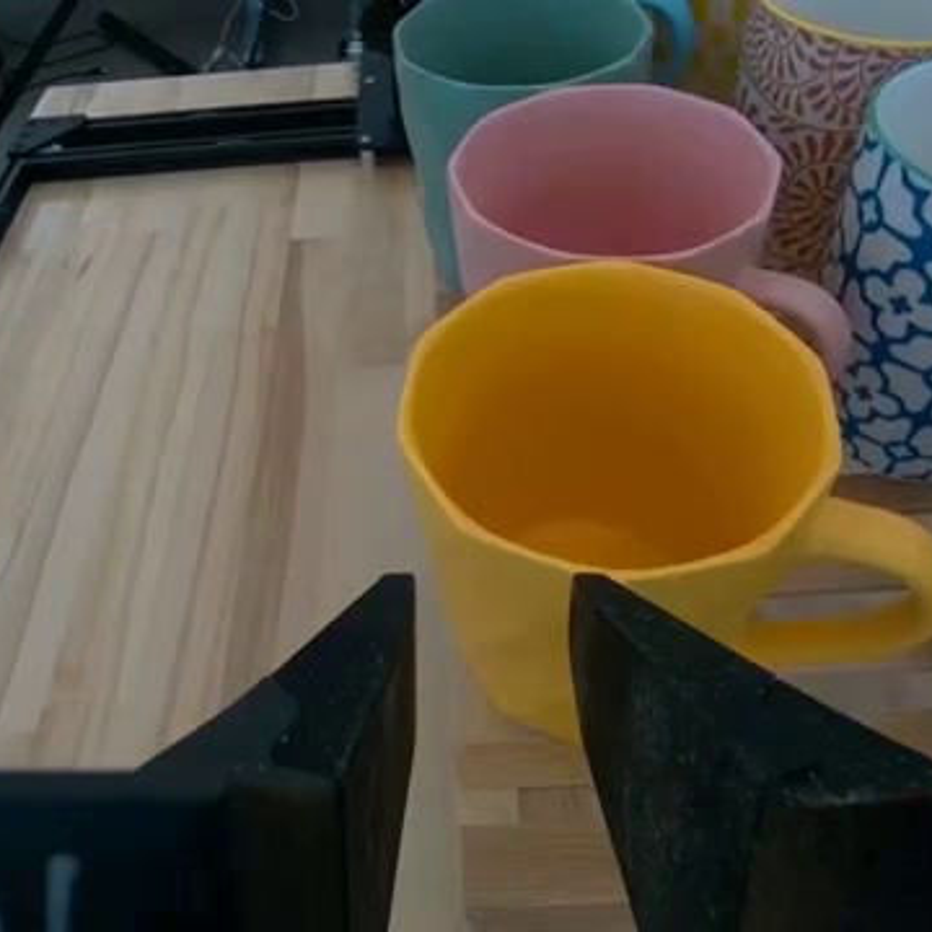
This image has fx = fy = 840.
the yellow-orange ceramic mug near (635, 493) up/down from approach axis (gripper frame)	down by 3.0 cm
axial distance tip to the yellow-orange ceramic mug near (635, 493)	12.4 cm
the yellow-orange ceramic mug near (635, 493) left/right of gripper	right
